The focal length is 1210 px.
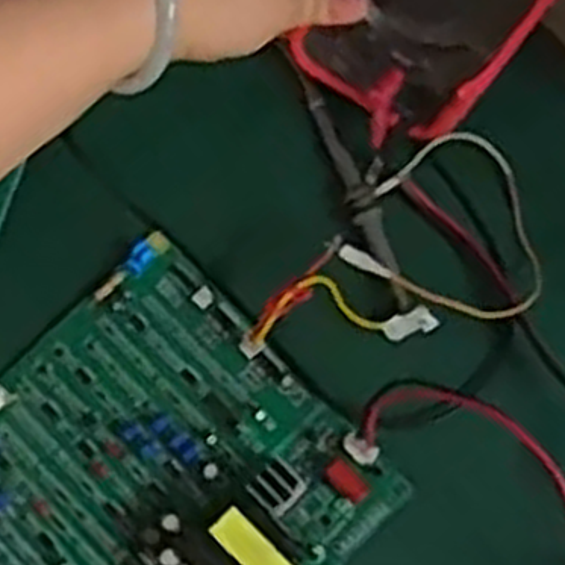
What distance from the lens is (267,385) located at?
59.6 cm

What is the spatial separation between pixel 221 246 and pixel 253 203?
0.03 meters

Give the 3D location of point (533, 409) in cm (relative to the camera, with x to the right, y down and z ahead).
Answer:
(12.4, 6.3, 61.0)

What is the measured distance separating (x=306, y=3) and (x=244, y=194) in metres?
0.11

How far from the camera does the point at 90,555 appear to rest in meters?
0.58

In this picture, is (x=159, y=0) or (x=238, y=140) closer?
(x=159, y=0)

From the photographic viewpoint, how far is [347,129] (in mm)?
614

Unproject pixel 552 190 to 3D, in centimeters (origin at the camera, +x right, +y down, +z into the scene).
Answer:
(13.8, -4.8, 63.3)

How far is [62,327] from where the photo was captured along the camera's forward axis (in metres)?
0.60

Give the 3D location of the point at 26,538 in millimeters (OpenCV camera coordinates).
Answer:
(-123, 123, 579)

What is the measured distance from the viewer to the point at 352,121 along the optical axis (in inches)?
24.15

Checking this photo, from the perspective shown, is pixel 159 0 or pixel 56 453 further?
pixel 56 453

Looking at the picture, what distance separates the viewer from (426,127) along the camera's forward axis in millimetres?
593

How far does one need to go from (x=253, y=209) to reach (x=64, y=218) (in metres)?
0.10

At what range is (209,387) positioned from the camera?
0.60 meters

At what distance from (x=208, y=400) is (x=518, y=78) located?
0.23 metres

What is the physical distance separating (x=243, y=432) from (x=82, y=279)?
0.361 ft

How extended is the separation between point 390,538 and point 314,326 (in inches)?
4.26

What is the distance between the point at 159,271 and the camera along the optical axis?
1.976ft

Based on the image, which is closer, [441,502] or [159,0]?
[159,0]

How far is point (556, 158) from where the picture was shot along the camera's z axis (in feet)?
2.09
